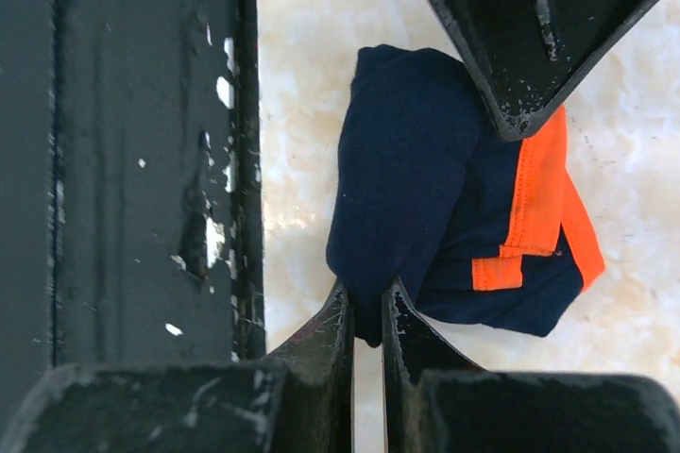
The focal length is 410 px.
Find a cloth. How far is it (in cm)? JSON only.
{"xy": [459, 212], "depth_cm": 16.1}
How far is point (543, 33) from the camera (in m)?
0.11
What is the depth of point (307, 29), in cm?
17.4
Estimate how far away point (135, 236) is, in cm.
15.3
